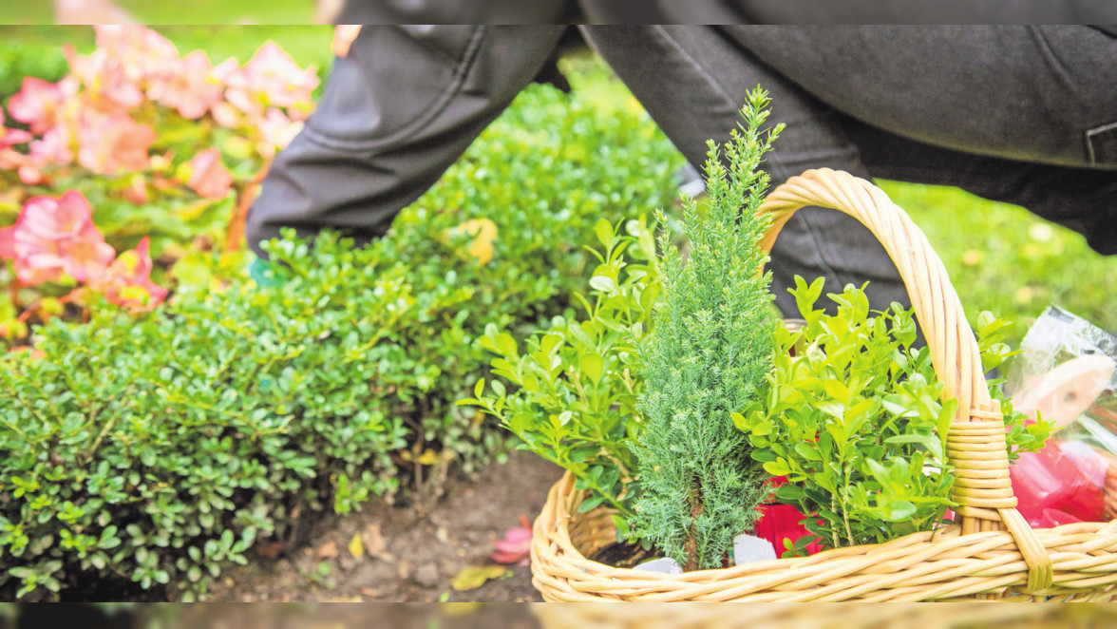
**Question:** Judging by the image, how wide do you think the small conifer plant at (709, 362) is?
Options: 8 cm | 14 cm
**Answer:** 8 cm

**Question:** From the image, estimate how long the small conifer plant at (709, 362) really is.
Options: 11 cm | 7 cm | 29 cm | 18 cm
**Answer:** 29 cm

